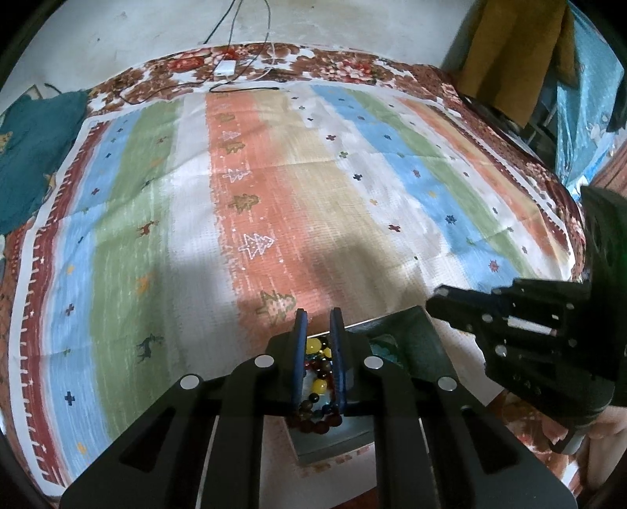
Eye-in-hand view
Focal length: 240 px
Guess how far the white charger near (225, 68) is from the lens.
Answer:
0.581 m
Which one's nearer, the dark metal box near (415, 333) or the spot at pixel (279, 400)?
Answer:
The spot at pixel (279, 400)
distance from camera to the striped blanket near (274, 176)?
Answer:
0.344 m
